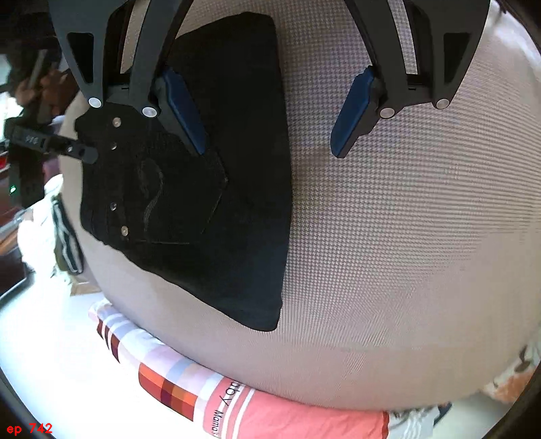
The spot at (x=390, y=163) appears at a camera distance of 0.11 m.
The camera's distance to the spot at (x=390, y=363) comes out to 0.16 m.
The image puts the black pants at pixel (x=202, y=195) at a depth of 0.12 m.
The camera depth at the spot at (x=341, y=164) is 0.12 m.
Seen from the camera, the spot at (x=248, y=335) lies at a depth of 0.23 m.
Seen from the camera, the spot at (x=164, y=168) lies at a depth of 0.12 m.
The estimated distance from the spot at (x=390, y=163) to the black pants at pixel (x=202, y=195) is 0.12 m.
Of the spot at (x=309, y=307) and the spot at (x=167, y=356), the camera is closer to the spot at (x=309, y=307).
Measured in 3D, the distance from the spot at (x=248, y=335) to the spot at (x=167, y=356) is 0.31 m.
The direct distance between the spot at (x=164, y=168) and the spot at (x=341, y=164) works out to 0.11 m.
